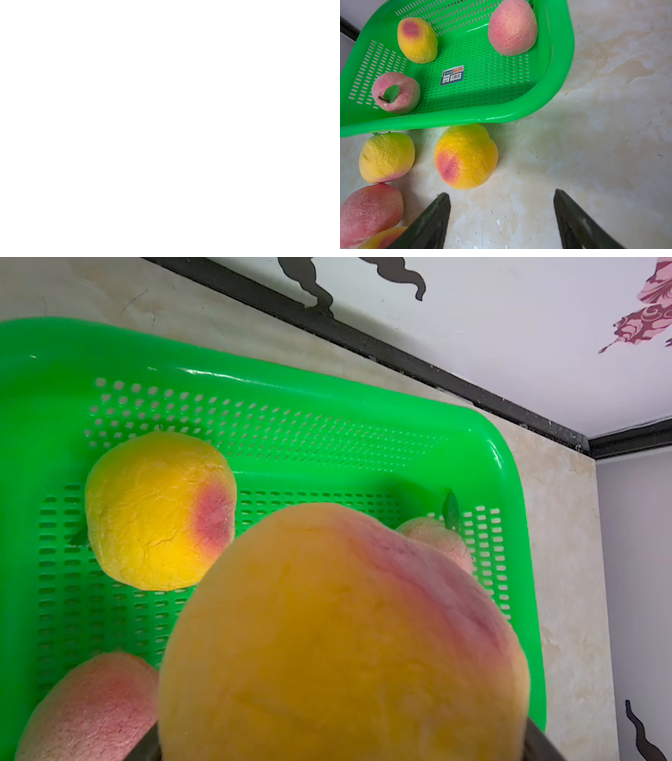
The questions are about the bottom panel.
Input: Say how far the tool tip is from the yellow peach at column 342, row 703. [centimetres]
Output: 3.5
